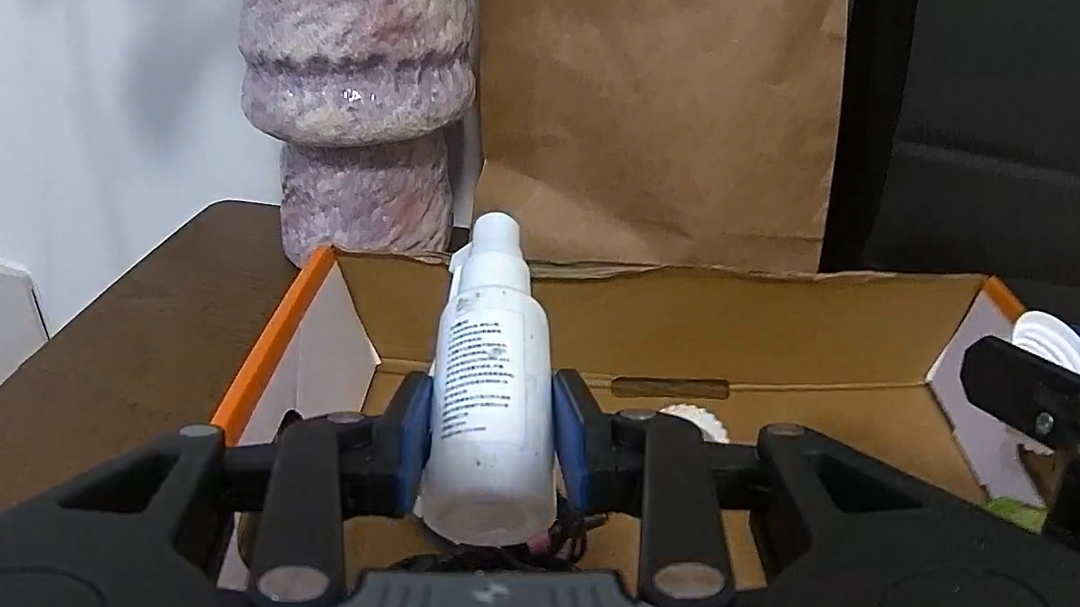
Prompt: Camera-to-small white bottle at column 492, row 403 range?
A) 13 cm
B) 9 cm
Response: A

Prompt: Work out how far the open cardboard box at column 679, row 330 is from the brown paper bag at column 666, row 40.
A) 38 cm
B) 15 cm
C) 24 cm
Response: B

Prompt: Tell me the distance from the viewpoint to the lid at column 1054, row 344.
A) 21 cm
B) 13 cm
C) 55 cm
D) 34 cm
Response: B

